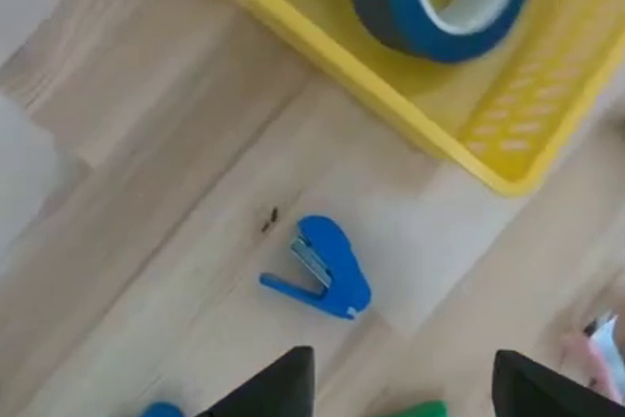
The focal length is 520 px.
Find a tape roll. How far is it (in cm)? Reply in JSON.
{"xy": [444, 34], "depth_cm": 16.3}
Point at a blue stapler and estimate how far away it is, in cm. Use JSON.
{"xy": [321, 248], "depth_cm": 18.5}
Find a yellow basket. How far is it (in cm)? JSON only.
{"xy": [490, 111], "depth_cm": 19.2}
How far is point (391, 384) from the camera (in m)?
0.21
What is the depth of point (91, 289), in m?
0.18
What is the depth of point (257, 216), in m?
0.19
